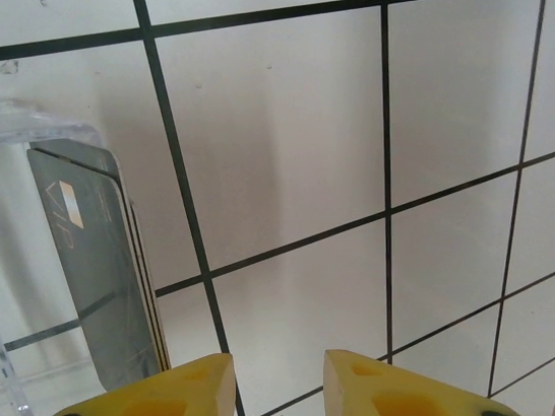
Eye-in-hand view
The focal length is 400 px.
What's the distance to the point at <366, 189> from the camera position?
20.1 cm.
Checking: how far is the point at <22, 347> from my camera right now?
15.1 cm.
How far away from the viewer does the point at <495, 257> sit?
26.6 cm.
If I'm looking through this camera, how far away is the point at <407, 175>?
20.9 cm.
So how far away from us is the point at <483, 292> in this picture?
27.4 cm.
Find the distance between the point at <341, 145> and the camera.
18.6 cm.
